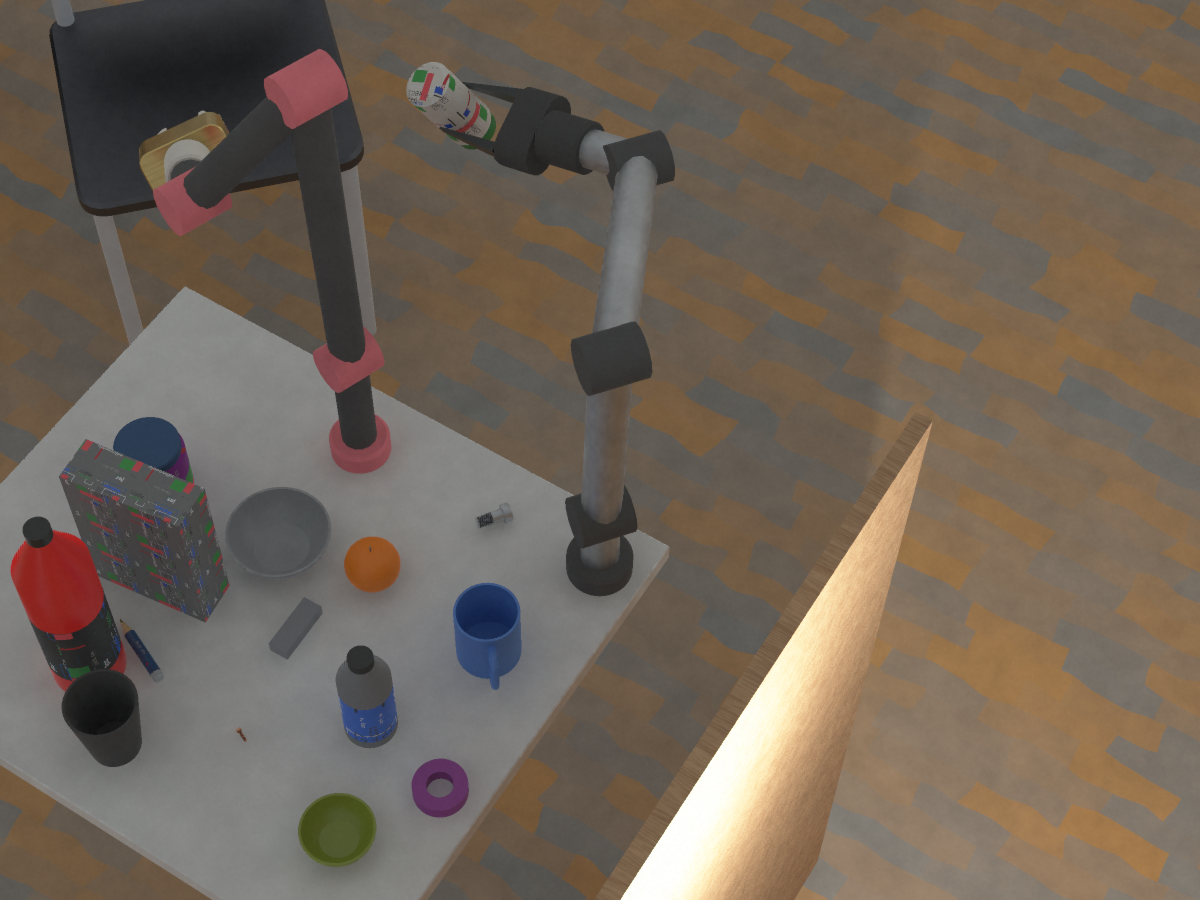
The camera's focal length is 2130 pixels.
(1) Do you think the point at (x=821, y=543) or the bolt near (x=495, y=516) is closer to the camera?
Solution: bolt near (x=495, y=516)
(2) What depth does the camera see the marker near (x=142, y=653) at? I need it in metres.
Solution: 2.53
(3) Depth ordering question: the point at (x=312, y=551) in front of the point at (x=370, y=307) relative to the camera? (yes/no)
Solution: yes
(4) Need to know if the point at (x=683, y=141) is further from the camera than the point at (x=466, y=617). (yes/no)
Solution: yes
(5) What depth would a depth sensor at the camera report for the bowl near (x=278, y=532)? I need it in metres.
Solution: 2.64
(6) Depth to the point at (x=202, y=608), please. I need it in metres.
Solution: 2.55
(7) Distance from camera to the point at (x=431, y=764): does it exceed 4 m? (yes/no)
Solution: no
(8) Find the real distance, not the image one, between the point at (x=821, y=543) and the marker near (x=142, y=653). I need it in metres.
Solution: 1.27
